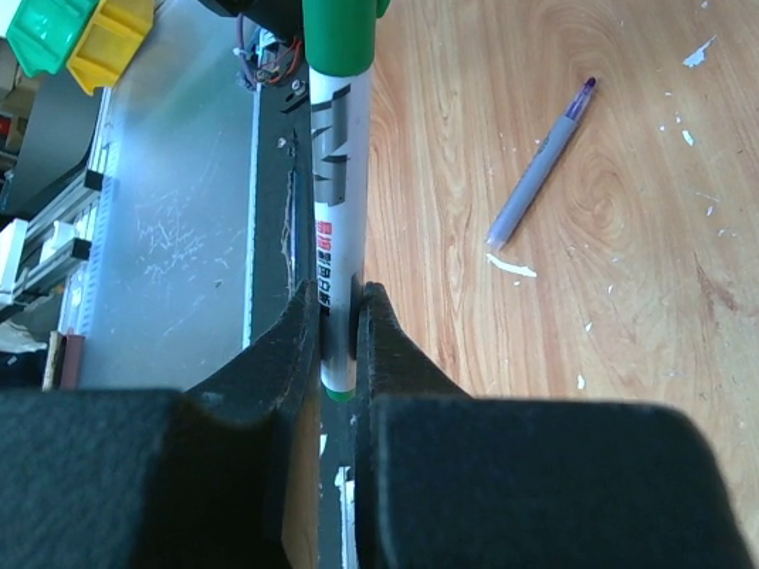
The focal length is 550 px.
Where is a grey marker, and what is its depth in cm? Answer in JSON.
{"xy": [551, 149], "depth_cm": 29.6}
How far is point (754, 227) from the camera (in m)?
0.228
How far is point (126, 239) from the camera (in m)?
0.688
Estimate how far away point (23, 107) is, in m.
4.005
